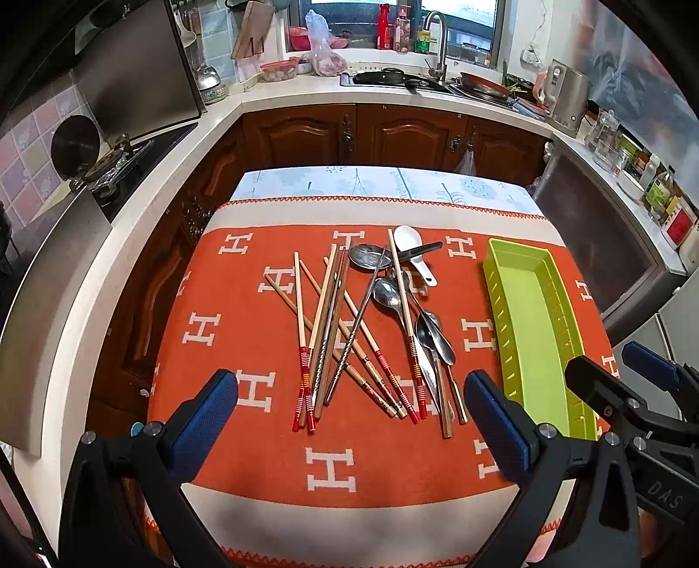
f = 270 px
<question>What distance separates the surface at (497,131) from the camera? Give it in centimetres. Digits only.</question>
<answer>69.7</answer>
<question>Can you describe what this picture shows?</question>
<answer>A robot's grippers are in view around a kitchen table with chopsticks, spoons and a green tray on a red-orange cloth, with counters, a stove and a sink behind it.</answer>
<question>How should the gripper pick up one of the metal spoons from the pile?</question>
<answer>Grip it by the handle and lift it slowly so the other utensils don't get dragged along.</answer>
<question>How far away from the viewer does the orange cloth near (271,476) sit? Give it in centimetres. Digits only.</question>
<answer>21.7</answer>
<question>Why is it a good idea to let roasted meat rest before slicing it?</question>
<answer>Resting helps the meat hold on to its juices when it is cut.</answer>
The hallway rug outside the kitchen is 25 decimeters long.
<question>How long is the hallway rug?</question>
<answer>The hallway rug is 25 decimeters long.</answer>
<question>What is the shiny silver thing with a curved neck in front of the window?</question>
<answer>It is a kitchen faucet.</answer>
